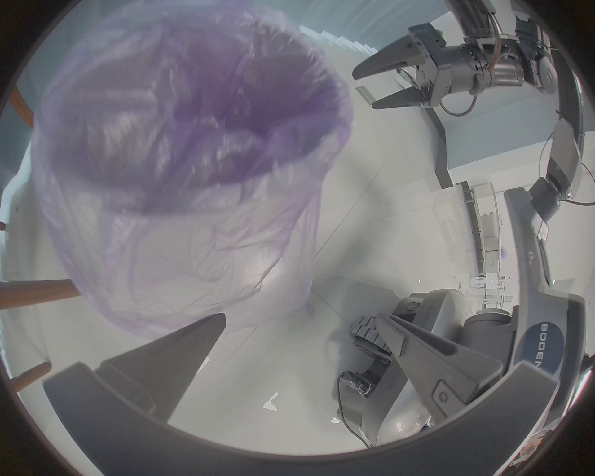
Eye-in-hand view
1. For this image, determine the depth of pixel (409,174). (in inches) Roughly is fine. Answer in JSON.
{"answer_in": 24}
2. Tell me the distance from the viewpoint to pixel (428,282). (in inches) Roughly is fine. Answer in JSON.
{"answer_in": 24}
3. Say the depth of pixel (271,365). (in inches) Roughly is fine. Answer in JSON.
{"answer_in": 13}
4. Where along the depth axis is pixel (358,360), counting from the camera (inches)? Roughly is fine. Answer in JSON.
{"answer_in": 16}
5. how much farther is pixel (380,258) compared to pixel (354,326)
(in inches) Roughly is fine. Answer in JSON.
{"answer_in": 5}
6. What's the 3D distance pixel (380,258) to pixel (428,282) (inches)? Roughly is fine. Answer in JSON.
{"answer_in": 16}
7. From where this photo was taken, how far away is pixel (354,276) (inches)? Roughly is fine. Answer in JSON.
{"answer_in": 17}
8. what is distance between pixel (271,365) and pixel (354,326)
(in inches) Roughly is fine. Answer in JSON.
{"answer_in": 9}
